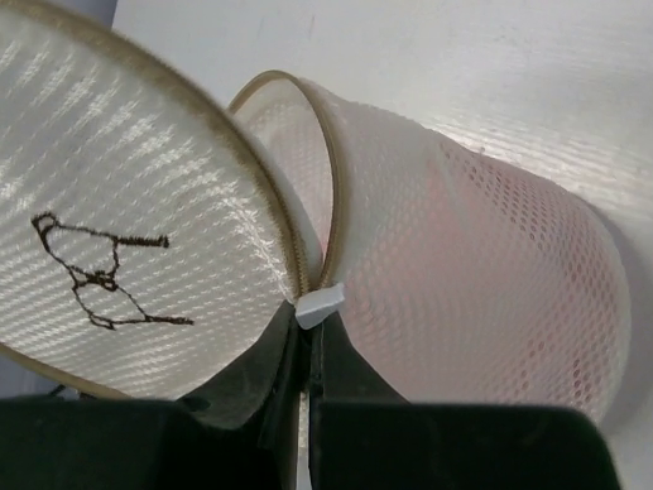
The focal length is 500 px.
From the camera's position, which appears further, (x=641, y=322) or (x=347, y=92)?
(x=347, y=92)

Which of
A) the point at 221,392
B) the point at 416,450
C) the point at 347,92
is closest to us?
the point at 416,450

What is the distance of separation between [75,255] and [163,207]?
39mm

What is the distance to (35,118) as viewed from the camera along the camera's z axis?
115mm

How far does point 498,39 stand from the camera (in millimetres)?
288

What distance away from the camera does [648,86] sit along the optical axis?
23.7cm

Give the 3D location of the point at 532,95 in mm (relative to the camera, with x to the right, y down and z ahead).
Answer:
(114, -83, 273)

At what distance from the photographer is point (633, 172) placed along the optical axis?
0.786 ft

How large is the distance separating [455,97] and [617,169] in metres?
0.103

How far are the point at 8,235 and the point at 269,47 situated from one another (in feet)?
1.063

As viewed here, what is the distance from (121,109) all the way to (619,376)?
0.243 m

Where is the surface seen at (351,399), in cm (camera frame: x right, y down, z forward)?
(0.4, 2.4, 7.5)

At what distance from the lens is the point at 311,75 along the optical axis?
38.6 centimetres

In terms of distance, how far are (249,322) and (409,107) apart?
0.723 feet

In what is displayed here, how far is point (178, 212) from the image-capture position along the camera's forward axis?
5.08 inches

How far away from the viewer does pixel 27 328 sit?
0.181m

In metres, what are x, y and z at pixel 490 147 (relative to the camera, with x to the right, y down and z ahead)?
(0.096, -0.057, 0.288)

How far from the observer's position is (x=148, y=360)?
7.15 inches

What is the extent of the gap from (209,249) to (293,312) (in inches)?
1.19

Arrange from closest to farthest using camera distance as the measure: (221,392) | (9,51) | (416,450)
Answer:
(416,450) < (221,392) < (9,51)

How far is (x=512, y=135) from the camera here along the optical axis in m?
0.280

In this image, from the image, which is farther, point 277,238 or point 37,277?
point 37,277

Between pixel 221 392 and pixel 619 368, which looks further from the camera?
pixel 619 368
